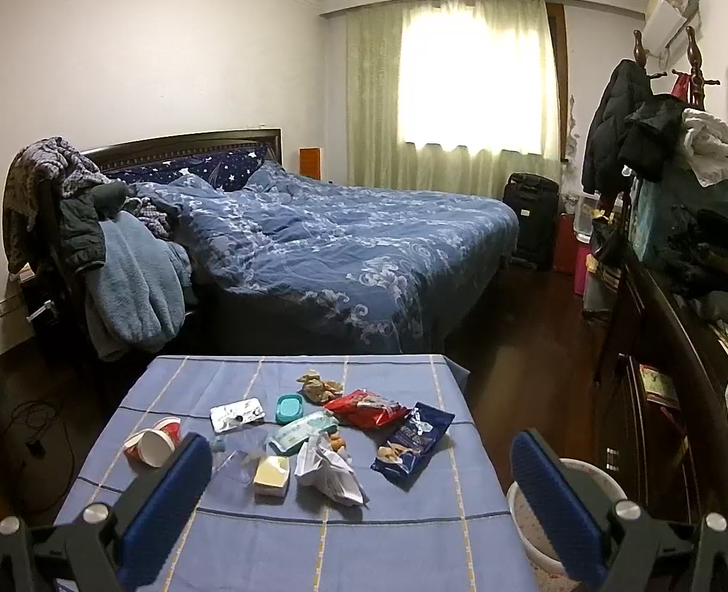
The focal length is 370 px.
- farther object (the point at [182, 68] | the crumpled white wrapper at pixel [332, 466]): The point at [182, 68]
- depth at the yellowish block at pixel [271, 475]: 38.2 cm
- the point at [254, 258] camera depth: 101.8 cm
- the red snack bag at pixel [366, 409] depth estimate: 48.7 cm
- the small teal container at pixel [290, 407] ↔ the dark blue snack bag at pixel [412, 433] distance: 18.3 cm
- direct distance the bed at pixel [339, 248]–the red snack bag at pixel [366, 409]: 63.7 cm
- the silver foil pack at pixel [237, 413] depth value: 50.4 cm
